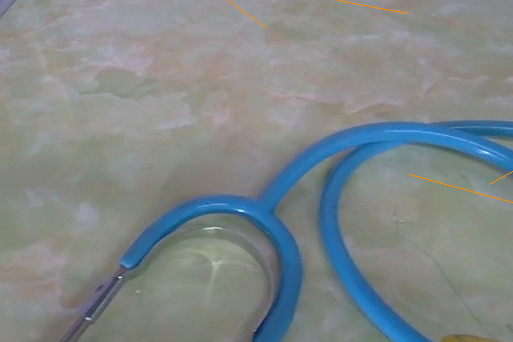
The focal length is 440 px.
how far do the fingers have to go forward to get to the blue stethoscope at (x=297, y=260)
7.1 centimetres
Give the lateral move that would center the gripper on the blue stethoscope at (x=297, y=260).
right by 3.3 centimetres
